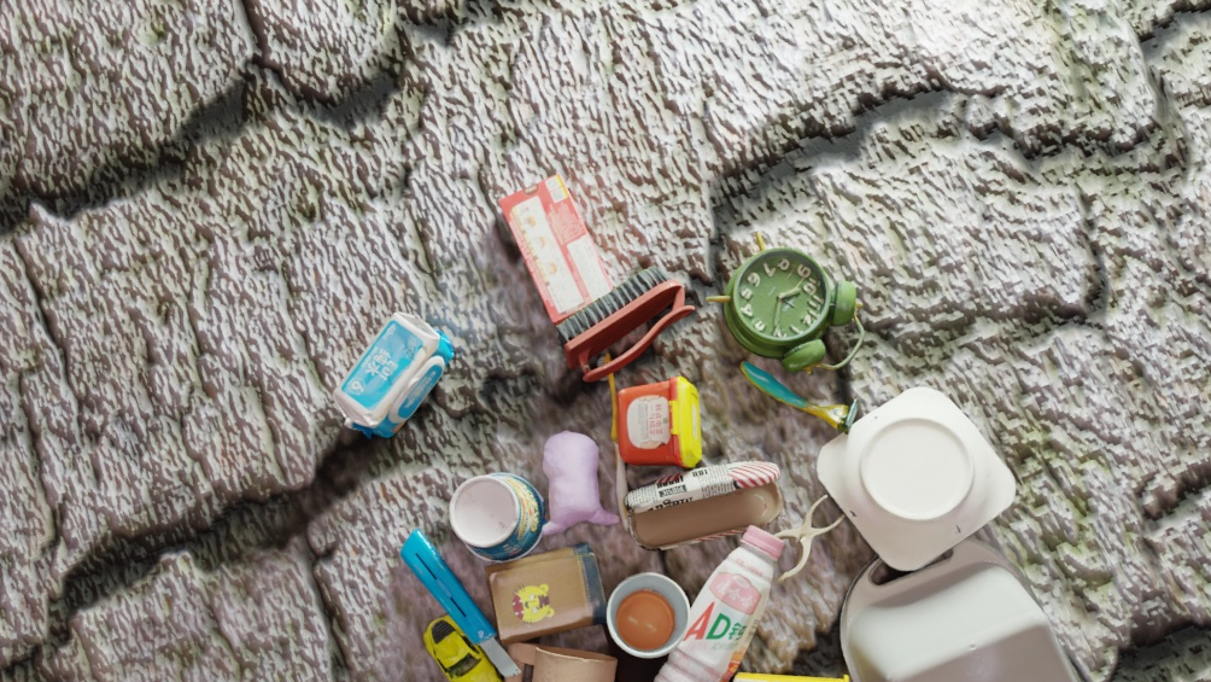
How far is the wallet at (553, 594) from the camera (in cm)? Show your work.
Edge pixels: (492, 606), (601, 580)
Real size parallel to the image plane ≈ 11.5 cm
Apparent size = √((601 − 492)² + (606 − 580)²) = 112 px
Focal length ≈ 1110 px
Distance from the camera = focal length × real size / apparent size = 1110 × 11.5 / 112 = 114.0 cm
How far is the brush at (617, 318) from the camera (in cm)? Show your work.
Edge pixels: (566, 360), (686, 286)
Real size parallel to the image plane ≈ 14.9 cm
Apparent size = √((686 − 566)² + (360 − 286)²) = 141 px
Distance from the camera = focal length × real size / apparent size = 1110 × 14.9 / 141 = 117.3 cm
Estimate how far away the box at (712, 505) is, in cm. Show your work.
Edge pixels: (625, 521), (778, 487)
Real size parallel to the image plane ≈ 16.0 cm
Apparent size = √((778 − 625)² + (521 − 487)²) = 157 px
Distance from the camera = focal length × real size / apparent size = 1110 × 16.0 / 157 = 113.1 cm
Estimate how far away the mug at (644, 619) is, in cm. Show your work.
Edge pixels: (647, 572), (647, 659)
Real size parallel to the image plane ≈ 8.5 cm
Apparent size = 659 − 572 = 87 px
Distance from the camera = focal length × real size / apparent size = 1110 × 8.5 / 87 = 108.4 cm
